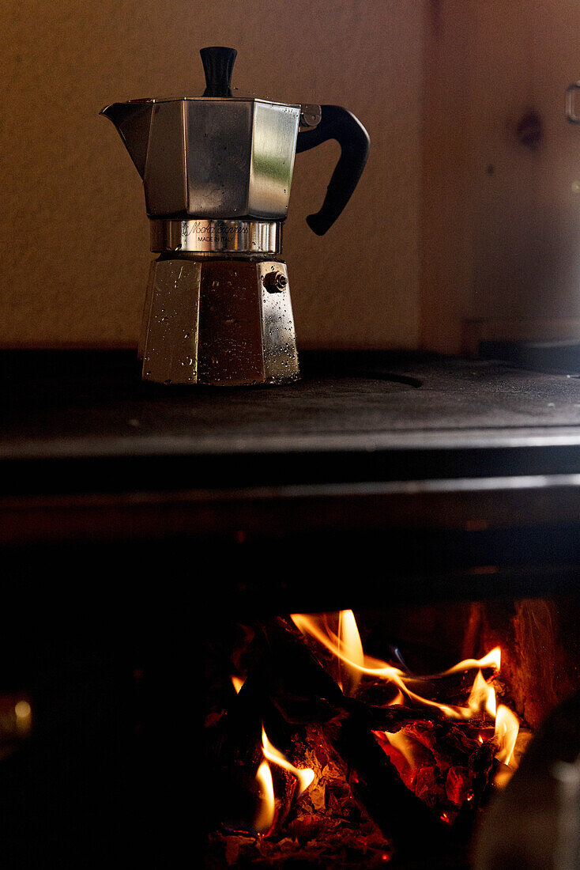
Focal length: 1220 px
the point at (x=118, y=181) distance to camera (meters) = 0.945
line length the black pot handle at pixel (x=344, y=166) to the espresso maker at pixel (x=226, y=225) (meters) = 0.108
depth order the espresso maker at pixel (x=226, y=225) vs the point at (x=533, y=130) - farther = point at (x=533, y=130)
